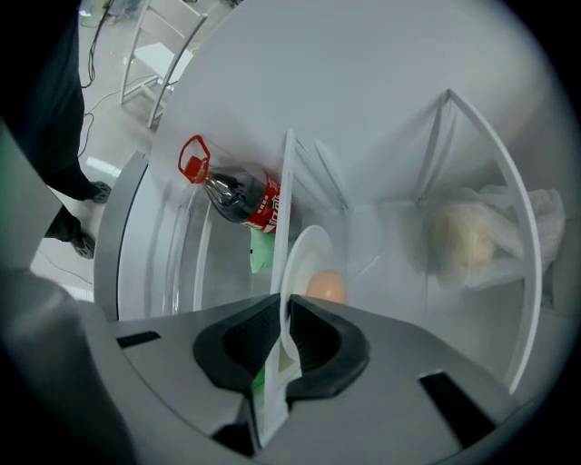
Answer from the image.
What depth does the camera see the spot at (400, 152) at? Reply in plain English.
16.1 cm or so.

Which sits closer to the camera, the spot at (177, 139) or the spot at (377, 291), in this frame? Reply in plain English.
The spot at (177, 139) is in front.

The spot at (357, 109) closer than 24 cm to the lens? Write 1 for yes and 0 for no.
1

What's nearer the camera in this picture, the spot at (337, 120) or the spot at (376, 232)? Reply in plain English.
That's the spot at (337, 120).

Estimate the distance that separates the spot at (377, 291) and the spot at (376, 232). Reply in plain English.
14.9 cm or so.

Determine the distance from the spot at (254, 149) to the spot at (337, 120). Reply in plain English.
Straight line: 12.6 cm.

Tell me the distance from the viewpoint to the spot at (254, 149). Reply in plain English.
It's about 19.2 cm away.

